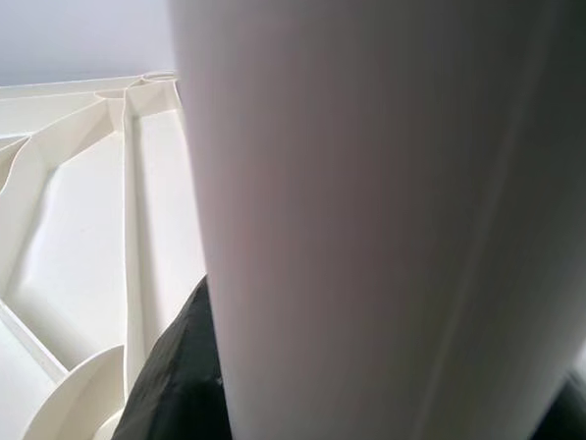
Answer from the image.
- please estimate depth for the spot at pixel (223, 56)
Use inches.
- ~1.9 inches
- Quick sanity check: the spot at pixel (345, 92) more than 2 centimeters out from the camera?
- Yes
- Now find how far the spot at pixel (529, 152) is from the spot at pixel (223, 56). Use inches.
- ~1.5 inches
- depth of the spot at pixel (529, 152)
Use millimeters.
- ~45 millimeters
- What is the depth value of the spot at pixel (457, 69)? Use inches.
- ~1.6 inches
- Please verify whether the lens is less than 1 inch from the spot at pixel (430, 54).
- No
